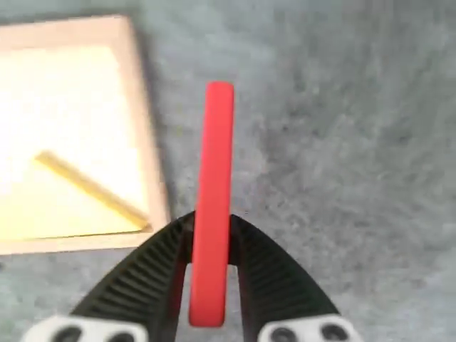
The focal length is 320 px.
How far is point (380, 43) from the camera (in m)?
0.154
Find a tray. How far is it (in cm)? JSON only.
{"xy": [143, 107], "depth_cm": 16.3}
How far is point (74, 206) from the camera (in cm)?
18.1
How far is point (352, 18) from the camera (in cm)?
15.0
